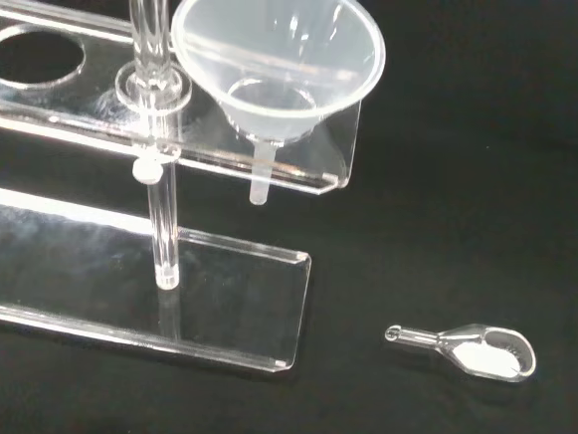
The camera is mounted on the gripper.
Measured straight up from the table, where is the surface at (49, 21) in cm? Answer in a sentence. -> Relative to the table, the height of the surface at (49, 21) is 18cm.
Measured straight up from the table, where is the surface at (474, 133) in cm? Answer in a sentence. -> Measured up from the table, the surface at (474, 133) is at 0cm.
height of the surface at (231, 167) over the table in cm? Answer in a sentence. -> Relative to the table, the height of the surface at (231, 167) is 18cm.
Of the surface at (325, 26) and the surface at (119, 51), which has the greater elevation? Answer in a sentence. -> Of the surface at (325, 26) and the surface at (119, 51), the surface at (325, 26) is higher.
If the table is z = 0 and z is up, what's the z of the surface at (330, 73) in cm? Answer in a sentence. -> The surface at (330, 73) is 21cm above the table.
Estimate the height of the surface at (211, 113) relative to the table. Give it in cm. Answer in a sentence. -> Measured up from the table, the surface at (211, 113) is at 18cm.
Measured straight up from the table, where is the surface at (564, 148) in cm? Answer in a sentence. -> Measured up from the table, the surface at (564, 148) is at 0cm.
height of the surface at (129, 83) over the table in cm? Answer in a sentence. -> Measured up from the table, the surface at (129, 83) is at 18cm.
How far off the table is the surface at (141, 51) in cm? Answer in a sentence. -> The surface at (141, 51) is 20cm above the table.
